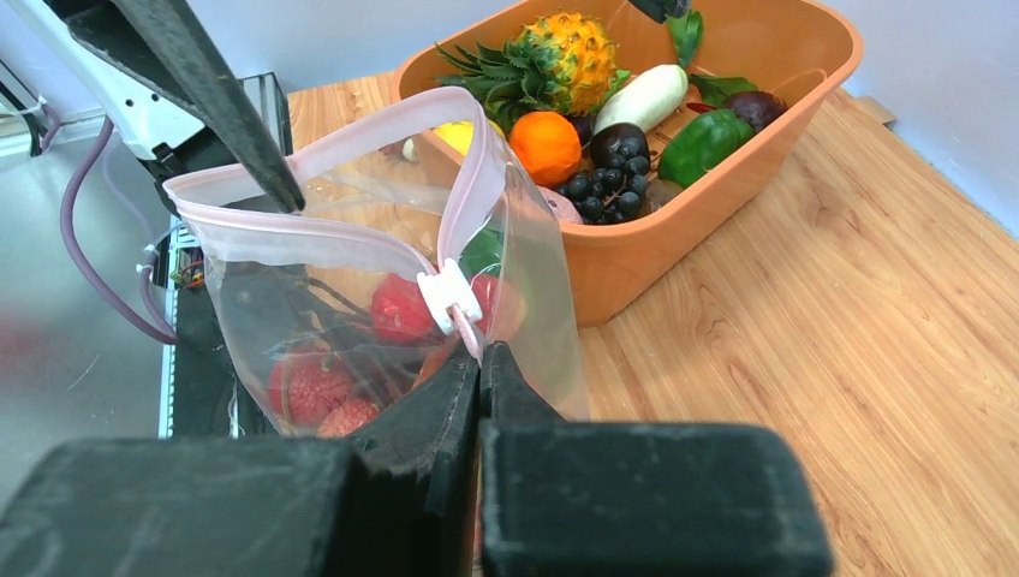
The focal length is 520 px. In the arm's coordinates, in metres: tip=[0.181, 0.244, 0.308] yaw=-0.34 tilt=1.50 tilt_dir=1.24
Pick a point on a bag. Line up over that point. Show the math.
Bag: pixel (415, 261)
Going straight down, the gripper lands at: (483, 348)
Error right in the image: about -0.016 m
Error up in the image: about 0.009 m
Image right, in the arm's axes = (cos(yaw), sin(yaw)) = (cos(-0.34), sin(-0.34)) = (0.943, -0.333)
Image up, in the arm's axes = (-sin(yaw), cos(yaw)) = (0.333, 0.943)
Move = error right * image right + error up * image up = -0.016 * (0.943, -0.333) + 0.009 * (0.333, 0.943) = (-0.012, 0.014) m
New position = tip + move = (0.181, 0.244) + (-0.012, 0.014) = (0.169, 0.258) m
Distance to move = sqrt((-0.012)^2 + 0.014^2) = 0.018 m
Lined up before moving (within 0.02 m)? 0.018 < 0.02, so yes
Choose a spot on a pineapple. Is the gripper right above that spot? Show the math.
Pineapple: pixel (549, 72)
Going straight down, the gripper lands at: (483, 348)
Error right in the image: about 0.042 m
Error up in the image: about 0.349 m
Image right, in the arm's axes = (cos(yaw), sin(yaw)) = (cos(-0.34), sin(-0.34)) = (0.943, -0.333)
Image up, in the arm's axes = (-sin(yaw), cos(yaw)) = (0.333, 0.943)
Move = error right * image right + error up * image up = 0.042 * (0.943, -0.333) + 0.349 * (0.333, 0.943) = (0.156, 0.315) m
New position = tip + move = (0.181, 0.244) + (0.156, 0.315) = (0.337, 0.559) m
Distance to move = sqrt(0.156^2 + 0.315^2) = 0.352 m
Lined up (within 0.02 m)? 0.352 >= 0.02, so no
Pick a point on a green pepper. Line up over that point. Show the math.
Green pepper: pixel (716, 132)
Going straight down, the gripper lands at: (483, 348)
Error right in the image: about 0.199 m
Error up in the image: about 0.325 m
Image right, in the arm's axes = (cos(yaw), sin(yaw)) = (cos(-0.34), sin(-0.34)) = (0.943, -0.333)
Image up, in the arm's axes = (-sin(yaw), cos(yaw)) = (0.333, 0.943)
Move = error right * image right + error up * image up = 0.199 * (0.943, -0.333) + 0.325 * (0.333, 0.943) = (0.296, 0.240) m
New position = tip + move = (0.181, 0.244) + (0.296, 0.240) = (0.477, 0.484) m
Distance to move = sqrt(0.296^2 + 0.240^2) = 0.381 m
Lined up before moving (within 0.02 m)? 0.381 >= 0.02, so no
